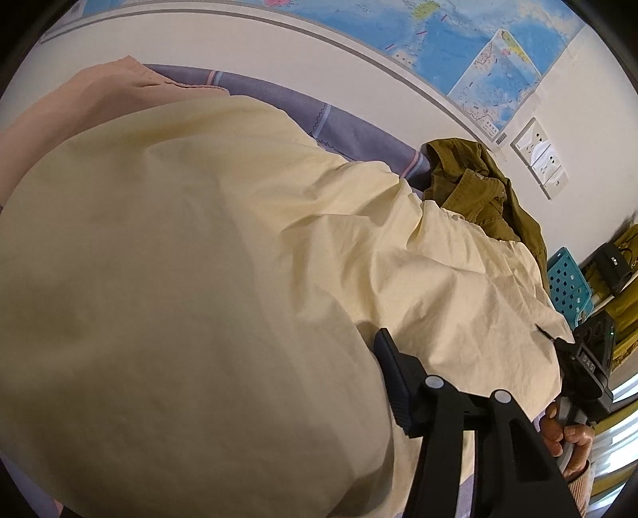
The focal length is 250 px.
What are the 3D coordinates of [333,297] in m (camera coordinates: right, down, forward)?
(0.006, 0.011, 0.103)

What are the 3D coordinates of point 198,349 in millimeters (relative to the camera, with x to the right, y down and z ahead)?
(-35, 23, 64)

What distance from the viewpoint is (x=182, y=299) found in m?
0.07

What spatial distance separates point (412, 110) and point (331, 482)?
404 millimetres

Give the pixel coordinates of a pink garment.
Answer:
(79, 103)

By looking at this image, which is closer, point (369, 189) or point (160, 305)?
point (160, 305)

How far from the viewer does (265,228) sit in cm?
10.7

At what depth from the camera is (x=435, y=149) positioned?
0.32m

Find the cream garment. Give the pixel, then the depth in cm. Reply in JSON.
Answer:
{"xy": [199, 239], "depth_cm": 8.2}

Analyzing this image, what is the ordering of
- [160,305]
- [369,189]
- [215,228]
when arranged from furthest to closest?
[369,189] > [215,228] > [160,305]

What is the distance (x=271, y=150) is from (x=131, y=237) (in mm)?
87

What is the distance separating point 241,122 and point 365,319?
0.13m

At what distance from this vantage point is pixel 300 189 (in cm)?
12.7

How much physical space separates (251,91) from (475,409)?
0.37 metres

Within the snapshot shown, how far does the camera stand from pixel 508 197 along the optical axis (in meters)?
0.29

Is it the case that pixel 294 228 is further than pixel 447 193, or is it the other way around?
pixel 447 193

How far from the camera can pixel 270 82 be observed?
0.25 metres

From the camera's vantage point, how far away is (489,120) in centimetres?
27.1

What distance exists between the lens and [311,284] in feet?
0.34

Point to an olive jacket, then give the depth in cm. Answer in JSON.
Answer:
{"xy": [479, 187], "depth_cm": 27.4}

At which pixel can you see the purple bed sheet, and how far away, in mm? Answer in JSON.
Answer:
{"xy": [287, 99], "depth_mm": 264}
